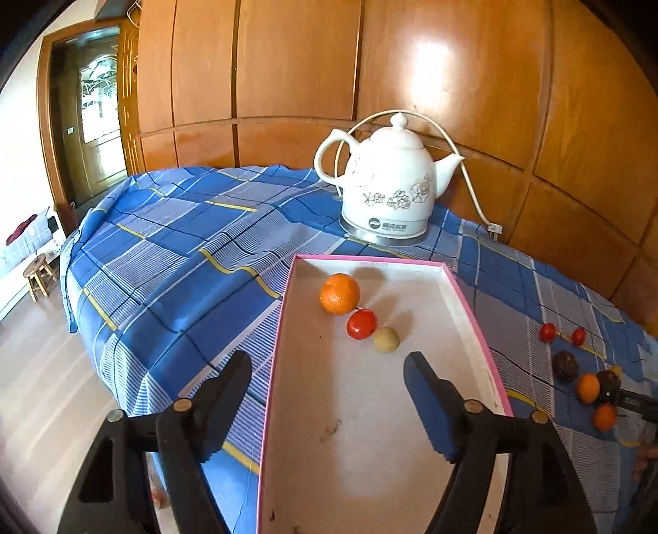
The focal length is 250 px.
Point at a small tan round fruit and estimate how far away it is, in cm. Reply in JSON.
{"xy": [385, 338], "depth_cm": 22.5}
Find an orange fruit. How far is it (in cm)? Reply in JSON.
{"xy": [339, 297], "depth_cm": 24.1}
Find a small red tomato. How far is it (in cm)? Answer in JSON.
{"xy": [362, 323], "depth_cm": 23.0}
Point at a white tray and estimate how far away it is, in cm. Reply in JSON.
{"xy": [350, 460], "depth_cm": 15.2}
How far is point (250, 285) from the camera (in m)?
0.273
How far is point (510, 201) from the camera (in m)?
0.403
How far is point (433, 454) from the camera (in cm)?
15.2
